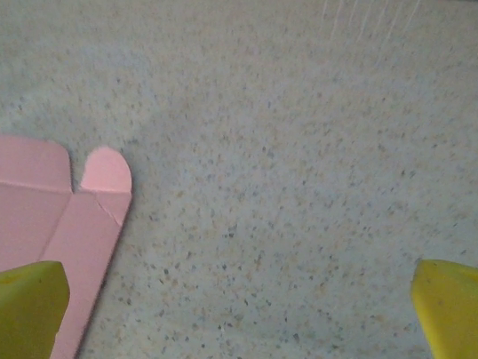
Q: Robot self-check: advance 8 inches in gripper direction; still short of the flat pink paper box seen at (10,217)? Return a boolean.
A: False
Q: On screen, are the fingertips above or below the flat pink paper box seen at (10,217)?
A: In the frame, the fingertips are below the flat pink paper box seen at (10,217).
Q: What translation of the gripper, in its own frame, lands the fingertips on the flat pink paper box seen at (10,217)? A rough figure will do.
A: Go 14 centimetres left, 6 centimetres down and 11 centimetres forward.
